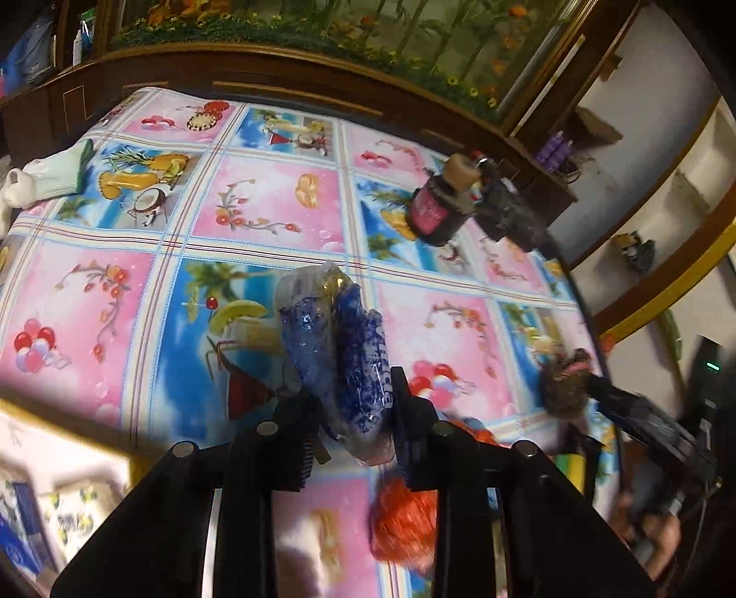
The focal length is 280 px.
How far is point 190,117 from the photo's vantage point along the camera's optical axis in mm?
267

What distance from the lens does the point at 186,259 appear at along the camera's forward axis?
180 mm

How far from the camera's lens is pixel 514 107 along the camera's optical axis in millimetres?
915

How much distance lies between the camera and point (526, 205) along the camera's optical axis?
1.327 ft

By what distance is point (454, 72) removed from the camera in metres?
0.848

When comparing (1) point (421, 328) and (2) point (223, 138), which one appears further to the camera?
(2) point (223, 138)

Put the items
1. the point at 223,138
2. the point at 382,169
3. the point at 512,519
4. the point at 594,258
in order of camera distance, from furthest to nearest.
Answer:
the point at 594,258 > the point at 382,169 > the point at 223,138 > the point at 512,519

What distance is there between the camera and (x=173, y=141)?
23.7 cm

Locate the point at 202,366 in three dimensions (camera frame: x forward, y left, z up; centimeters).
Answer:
(15.0, 9.1, -3.8)

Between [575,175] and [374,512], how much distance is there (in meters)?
1.771

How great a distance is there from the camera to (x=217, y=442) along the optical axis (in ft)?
0.430

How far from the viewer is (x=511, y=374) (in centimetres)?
23.6

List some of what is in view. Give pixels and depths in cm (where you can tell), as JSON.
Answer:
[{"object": "white glove", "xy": [46, 180]}, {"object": "patterned desk", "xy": [258, 198], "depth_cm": 23.5}, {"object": "crinkled blue-and-clear plastic pouch", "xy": [336, 341]}, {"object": "yellow-rimmed box", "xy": [69, 465]}, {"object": "cork lid", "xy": [461, 172], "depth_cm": 22.3}]

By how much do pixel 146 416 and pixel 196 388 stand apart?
3.7 centimetres

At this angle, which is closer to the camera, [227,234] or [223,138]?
[227,234]

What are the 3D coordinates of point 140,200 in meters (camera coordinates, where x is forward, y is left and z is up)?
(0.187, 0.188, 0.089)

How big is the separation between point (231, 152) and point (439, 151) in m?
0.375

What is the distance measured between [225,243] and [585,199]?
68.48 inches
